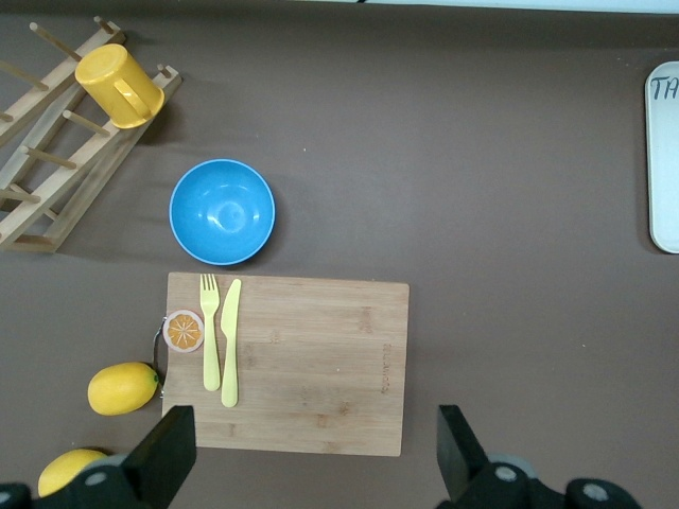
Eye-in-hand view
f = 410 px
### For alignment with the orange @ x=183, y=328, would you move the gripper left or right? Reply in plain English.
Left, as far as I can tell.

### Give me the fingertip distance to the cutting board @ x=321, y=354. Report lengths in centimetres. Reply in plain English.
The fingertips are 40.2 cm from the cutting board.

### What is the depth gap between the gripper fingertips and the orange @ x=183, y=328, along the approach direction only? Report lengths in centimetres. Reply in plain English.
Approx. 38.7 cm.

